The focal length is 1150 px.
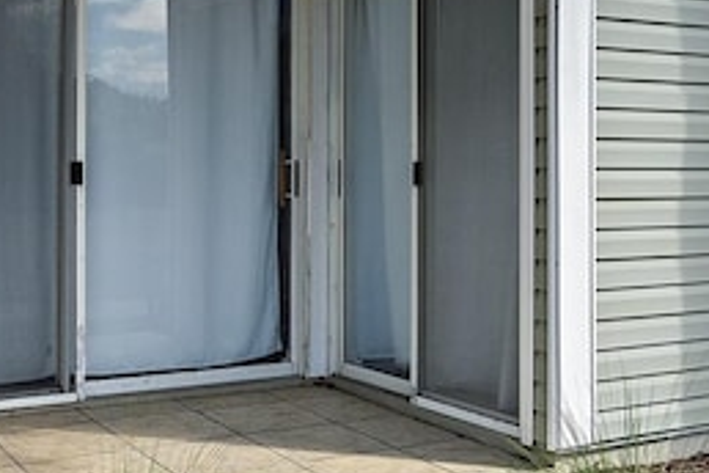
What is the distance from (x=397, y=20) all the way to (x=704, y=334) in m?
1.98

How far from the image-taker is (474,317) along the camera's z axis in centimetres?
500

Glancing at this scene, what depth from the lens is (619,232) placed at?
4.65m

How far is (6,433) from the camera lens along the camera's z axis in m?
4.91

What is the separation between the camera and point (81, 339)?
17.6 feet

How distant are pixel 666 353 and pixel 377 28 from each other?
6.69 feet

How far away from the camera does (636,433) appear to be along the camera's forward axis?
4.70 m

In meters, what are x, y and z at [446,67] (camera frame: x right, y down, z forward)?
(0.41, -0.75, 5.08)

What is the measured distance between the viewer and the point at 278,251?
5964 mm

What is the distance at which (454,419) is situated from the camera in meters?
5.07

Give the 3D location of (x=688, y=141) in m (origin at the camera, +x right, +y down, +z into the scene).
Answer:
(1.40, -0.40, 4.86)

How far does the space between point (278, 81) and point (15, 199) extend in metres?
1.48

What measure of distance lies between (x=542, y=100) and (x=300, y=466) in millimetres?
1705

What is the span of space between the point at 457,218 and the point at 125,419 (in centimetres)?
173

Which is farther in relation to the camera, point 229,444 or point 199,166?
point 199,166

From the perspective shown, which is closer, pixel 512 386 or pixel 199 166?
pixel 512 386

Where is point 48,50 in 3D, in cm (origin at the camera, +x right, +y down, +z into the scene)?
(-144, -87, 528)

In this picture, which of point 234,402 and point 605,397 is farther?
point 234,402

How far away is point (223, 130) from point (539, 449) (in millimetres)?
2276

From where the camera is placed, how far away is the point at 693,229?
16.1 feet

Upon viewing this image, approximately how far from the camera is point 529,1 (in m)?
4.51
